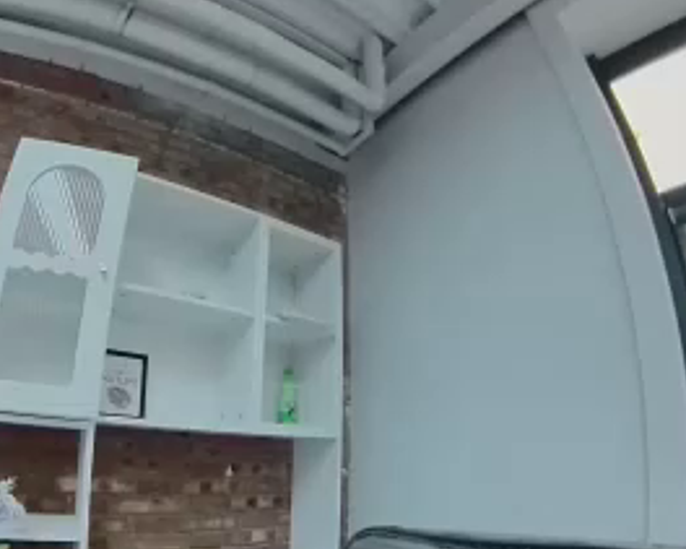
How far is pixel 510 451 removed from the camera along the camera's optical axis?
41.35 inches

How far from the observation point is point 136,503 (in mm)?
887

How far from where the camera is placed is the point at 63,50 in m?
1.202

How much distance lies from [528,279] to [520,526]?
72.4 centimetres

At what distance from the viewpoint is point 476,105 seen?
1.536 meters

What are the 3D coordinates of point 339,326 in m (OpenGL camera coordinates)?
(-0.010, -0.160, -1.228)

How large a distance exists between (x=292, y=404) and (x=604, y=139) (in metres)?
1.263

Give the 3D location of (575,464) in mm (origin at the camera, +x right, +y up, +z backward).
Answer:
(640, -465, -915)

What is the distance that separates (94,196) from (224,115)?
95.8 centimetres

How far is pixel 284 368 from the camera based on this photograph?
130.0 centimetres

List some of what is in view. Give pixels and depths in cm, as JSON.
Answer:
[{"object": "closed cabinet door", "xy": [50, 279], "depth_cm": 71.3}]

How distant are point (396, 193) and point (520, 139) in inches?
21.86

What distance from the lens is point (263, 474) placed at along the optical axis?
1.187 meters

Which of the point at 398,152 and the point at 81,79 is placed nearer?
the point at 81,79

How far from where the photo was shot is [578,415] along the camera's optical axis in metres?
0.963

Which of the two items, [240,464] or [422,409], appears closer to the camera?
[240,464]

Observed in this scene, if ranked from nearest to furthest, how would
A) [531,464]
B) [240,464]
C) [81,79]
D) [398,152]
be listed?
[531,464]
[240,464]
[81,79]
[398,152]

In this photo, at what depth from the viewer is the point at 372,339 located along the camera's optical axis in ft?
5.195
